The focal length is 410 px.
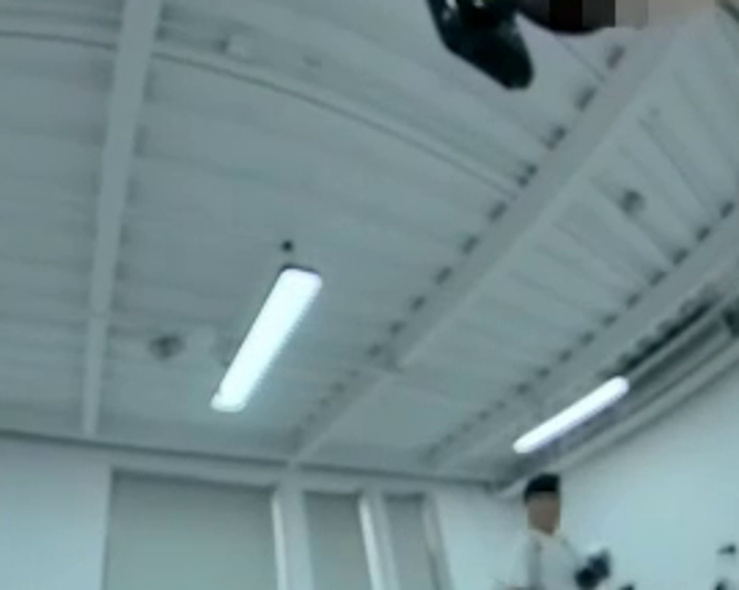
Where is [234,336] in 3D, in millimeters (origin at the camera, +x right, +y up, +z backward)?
(-787, -231, -2404)

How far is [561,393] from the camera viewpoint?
12.134 feet

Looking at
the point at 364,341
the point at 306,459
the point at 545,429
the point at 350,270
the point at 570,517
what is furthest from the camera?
the point at 570,517

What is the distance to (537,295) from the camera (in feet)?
9.539

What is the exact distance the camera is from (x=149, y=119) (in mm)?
1449

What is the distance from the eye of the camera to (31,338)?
1.901 m

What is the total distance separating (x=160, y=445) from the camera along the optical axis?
2.764 meters

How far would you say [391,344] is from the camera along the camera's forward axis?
281.3 centimetres

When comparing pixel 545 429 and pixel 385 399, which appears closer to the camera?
pixel 385 399

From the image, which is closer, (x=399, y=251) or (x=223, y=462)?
(x=399, y=251)

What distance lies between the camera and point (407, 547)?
12.724 feet

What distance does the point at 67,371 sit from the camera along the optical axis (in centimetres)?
218.2

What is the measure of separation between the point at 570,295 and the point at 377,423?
185.1cm

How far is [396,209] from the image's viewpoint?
2.133m

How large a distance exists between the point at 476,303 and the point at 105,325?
222.3cm

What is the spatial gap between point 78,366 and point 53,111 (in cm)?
167.7

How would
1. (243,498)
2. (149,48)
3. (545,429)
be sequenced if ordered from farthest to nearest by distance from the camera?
(545,429) > (243,498) > (149,48)

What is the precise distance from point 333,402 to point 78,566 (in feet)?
7.558

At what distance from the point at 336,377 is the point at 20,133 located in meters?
2.458

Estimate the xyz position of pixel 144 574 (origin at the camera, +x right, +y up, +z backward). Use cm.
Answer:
(-149.1, -202.1, -220.4)

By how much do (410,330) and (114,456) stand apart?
7.892 feet

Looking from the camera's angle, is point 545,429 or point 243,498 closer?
point 243,498

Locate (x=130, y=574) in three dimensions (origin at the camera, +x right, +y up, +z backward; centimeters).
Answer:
(-156.9, -199.3, -213.3)
